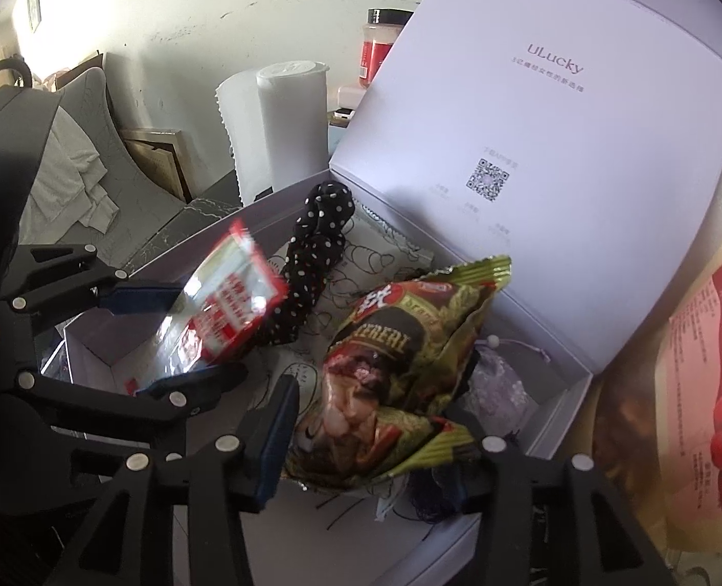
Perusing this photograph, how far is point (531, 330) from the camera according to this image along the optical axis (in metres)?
0.15

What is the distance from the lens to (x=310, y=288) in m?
0.17

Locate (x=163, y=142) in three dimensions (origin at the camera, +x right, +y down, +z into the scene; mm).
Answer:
(-523, -404, 646)

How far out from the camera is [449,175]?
169 mm

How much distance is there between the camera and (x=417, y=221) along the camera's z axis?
0.19m

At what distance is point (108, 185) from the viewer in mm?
568

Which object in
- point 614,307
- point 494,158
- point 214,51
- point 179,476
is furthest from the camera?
point 214,51

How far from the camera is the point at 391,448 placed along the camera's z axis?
83mm

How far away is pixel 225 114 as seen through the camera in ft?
0.62

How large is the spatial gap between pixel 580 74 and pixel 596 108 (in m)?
0.02

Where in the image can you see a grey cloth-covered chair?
[79, 162]

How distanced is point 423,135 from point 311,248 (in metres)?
0.10

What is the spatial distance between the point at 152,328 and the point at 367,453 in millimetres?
183

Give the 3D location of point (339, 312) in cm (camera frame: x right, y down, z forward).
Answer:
(-1.2, 1.1, 17.4)

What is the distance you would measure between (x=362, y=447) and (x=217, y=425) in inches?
4.69

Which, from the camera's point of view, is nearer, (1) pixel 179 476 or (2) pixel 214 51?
(1) pixel 179 476

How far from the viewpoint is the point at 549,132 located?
129 millimetres

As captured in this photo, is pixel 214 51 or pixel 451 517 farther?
pixel 214 51
